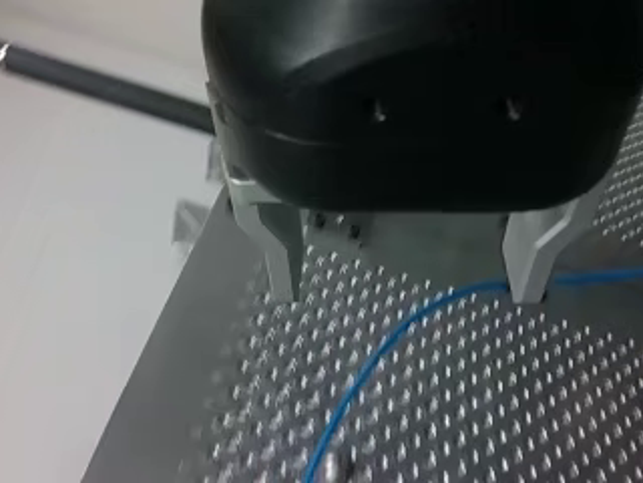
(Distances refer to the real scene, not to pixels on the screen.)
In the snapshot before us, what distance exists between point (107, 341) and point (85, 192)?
16.2 cm

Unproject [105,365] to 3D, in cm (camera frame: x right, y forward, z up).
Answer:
(-14.9, 43.1, -8.5)

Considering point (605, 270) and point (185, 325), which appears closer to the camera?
point (185, 325)

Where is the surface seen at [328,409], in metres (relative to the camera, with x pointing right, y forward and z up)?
(0.005, 0.390, -0.108)

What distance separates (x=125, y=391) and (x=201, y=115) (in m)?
0.339

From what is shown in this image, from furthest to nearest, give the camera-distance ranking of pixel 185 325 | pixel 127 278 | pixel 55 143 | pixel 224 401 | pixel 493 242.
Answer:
pixel 55 143
pixel 493 242
pixel 127 278
pixel 185 325
pixel 224 401

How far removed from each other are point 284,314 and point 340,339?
1.72 inches

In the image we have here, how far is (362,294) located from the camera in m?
0.470

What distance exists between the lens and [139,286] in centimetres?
48.3

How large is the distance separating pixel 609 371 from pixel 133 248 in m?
0.393

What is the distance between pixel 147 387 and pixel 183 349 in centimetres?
3.5

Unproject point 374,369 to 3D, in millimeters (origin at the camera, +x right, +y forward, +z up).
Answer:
(37, 420, -89)

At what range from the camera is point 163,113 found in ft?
2.065

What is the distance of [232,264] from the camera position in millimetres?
460

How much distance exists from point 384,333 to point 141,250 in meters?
0.212

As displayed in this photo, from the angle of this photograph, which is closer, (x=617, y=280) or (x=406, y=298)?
(x=406, y=298)

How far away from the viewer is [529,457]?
0.395 m

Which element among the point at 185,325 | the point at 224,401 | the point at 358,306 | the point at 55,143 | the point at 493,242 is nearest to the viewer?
the point at 224,401

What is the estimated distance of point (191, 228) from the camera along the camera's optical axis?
1.668ft

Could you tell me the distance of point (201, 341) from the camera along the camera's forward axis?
40.7 centimetres

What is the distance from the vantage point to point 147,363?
1.275 ft

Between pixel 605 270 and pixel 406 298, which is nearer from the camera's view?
pixel 406 298

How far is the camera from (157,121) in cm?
62.3
